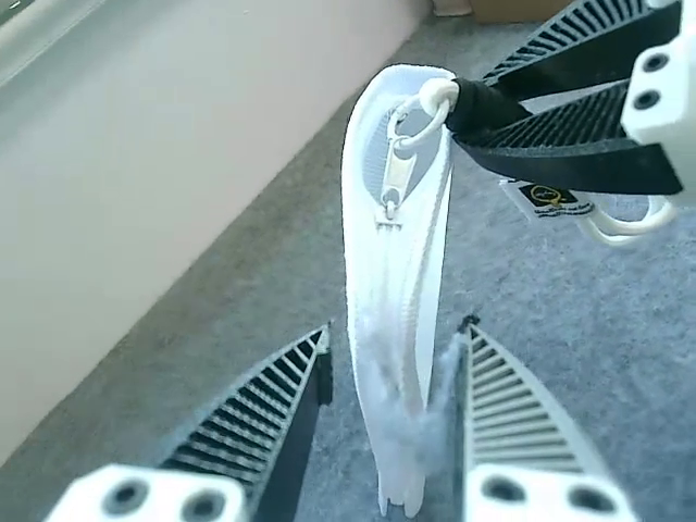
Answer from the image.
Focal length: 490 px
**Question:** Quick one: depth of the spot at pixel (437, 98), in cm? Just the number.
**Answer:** 17.1

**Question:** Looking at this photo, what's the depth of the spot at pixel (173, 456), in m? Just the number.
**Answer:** 0.086

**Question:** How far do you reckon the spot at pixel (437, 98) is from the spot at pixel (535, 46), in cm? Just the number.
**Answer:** 4.2

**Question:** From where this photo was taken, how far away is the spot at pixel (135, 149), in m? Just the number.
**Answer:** 0.490

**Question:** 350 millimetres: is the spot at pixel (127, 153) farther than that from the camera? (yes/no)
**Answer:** yes

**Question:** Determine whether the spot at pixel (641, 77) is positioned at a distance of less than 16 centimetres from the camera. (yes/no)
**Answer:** yes

